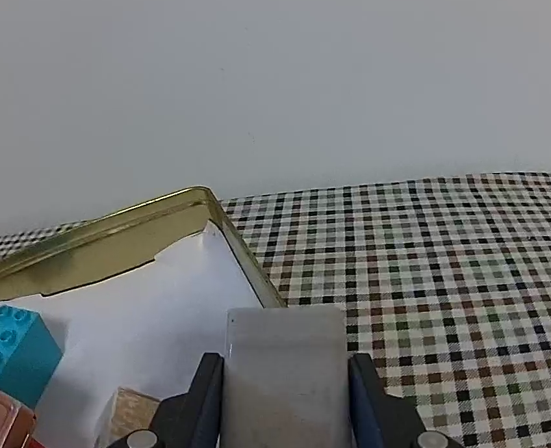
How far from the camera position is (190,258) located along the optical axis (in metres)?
0.259

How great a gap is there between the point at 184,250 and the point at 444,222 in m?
0.187

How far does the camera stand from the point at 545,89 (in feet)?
0.916

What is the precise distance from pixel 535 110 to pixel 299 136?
21.5cm

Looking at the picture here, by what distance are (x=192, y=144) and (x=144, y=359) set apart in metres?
0.186

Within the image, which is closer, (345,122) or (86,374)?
(86,374)

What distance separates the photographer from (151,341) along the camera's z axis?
209mm

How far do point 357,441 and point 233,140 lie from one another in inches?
10.56

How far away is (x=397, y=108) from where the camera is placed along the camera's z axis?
0.302 meters

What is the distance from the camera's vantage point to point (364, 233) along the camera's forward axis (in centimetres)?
27.7

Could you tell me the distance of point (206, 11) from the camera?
10.31 inches

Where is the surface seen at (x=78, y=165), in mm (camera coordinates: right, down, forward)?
(-179, -56, 330)

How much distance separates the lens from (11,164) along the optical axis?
0.327 m

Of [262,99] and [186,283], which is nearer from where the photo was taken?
[186,283]

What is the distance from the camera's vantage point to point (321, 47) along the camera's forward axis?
27.7 cm

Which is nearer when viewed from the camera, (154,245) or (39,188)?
(154,245)

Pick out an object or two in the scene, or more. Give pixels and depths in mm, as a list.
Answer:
- white charger (284,386): 102 mm
- checked tablecloth (507,308): 200 mm

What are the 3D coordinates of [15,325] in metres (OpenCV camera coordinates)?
(-0.139, 0.051, 0.175)
